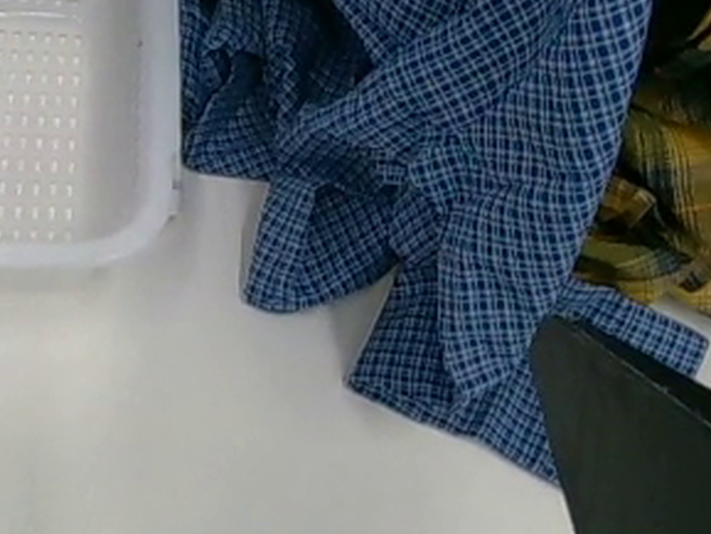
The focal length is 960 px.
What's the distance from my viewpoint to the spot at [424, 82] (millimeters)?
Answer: About 408mm.
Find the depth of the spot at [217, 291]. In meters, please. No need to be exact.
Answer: Maybe 0.53m.
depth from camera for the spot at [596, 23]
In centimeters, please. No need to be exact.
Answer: Its depth is about 32cm.
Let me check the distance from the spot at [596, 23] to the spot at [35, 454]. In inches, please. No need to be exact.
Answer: It's about 13in.
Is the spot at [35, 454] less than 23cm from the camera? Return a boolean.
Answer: False
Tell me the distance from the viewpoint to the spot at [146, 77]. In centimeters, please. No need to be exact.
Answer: The spot at [146, 77] sits about 47cm away.
